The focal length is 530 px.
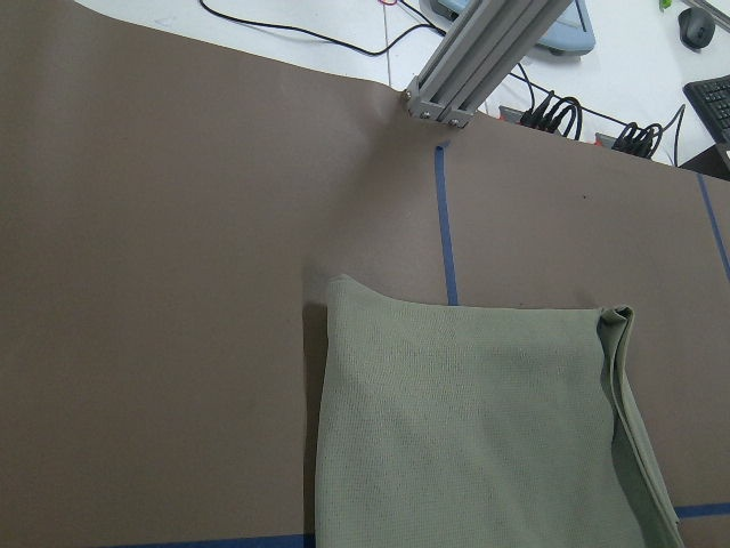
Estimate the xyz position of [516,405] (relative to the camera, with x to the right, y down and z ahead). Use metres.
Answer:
(0.127, 0.109, 0.449)

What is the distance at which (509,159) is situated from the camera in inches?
22.13

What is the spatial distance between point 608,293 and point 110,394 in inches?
18.38

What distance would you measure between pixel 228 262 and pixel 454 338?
197mm

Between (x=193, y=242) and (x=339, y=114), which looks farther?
(x=339, y=114)

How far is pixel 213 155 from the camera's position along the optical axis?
42.8 centimetres

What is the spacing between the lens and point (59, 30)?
1.364 ft

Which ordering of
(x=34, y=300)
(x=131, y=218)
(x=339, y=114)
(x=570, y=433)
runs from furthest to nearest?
(x=339, y=114) → (x=570, y=433) → (x=131, y=218) → (x=34, y=300)

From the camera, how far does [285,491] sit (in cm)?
35.4

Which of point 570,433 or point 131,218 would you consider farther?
point 570,433

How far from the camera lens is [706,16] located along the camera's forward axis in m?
1.055

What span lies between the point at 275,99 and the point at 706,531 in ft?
1.809

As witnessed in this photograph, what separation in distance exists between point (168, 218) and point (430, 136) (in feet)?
0.882

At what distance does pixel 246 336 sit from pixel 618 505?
34.1cm

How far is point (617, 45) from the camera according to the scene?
3.079ft

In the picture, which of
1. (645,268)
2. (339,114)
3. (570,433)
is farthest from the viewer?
(645,268)

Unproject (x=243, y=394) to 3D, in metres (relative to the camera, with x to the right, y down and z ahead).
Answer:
(-0.084, 0.081, 0.367)

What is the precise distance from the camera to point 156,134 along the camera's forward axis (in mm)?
415

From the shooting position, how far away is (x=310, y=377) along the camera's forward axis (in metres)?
0.391

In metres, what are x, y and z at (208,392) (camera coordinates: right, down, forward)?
(-0.106, 0.078, 0.359)

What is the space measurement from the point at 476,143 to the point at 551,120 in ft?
0.722

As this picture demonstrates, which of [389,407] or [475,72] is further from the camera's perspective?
[475,72]

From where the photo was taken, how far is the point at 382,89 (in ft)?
1.724
